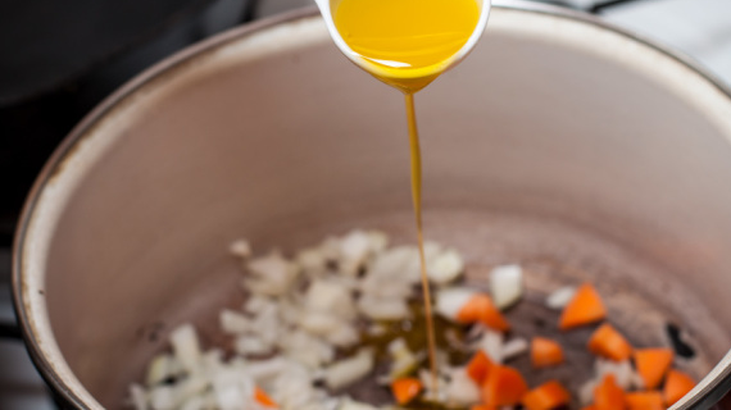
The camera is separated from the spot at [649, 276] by 40.2 cm.
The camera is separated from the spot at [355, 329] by 40.1 cm.
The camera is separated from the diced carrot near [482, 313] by 39.8 cm.
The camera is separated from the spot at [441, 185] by 41.9 cm.
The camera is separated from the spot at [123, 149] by 36.2 cm.
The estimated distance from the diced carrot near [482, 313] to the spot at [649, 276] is 5.2 cm.
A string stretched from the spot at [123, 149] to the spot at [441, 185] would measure 10.5 cm.
